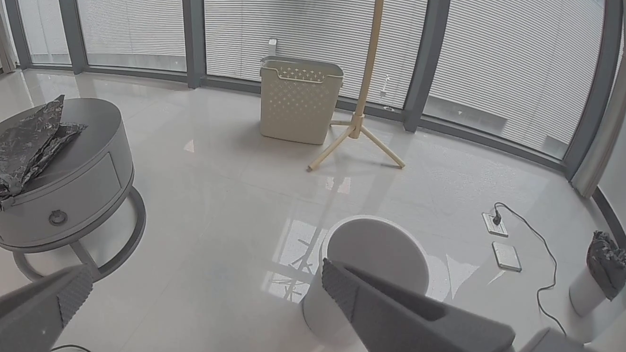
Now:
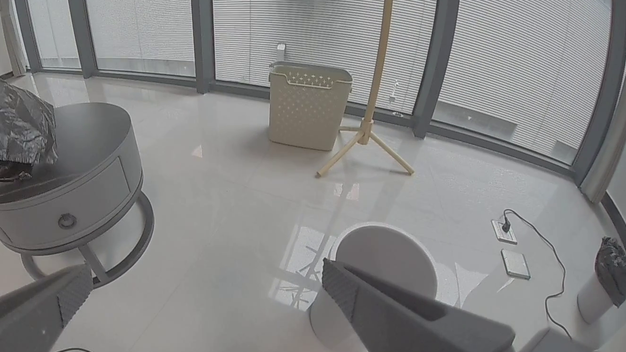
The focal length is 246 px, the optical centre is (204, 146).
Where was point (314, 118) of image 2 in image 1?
[305, 112]
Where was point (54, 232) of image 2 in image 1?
[45, 229]
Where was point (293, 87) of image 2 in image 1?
[284, 82]
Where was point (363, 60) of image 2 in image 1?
[354, 55]
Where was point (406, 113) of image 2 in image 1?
[397, 108]
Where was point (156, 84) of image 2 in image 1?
[147, 79]
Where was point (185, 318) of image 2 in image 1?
[179, 313]
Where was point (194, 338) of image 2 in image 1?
[188, 332]
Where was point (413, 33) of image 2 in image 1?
[404, 28]
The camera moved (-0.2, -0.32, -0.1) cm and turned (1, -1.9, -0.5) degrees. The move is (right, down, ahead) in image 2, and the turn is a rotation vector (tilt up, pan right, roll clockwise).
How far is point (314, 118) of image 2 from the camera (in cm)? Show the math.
In image 1: (305, 112)
Lens distortion: too large to triangulate
Estimated depth ≈ 103.2 cm
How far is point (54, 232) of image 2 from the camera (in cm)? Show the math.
In image 1: (45, 229)
Lens distortion: too large to triangulate
Estimated depth ≈ 46.3 cm
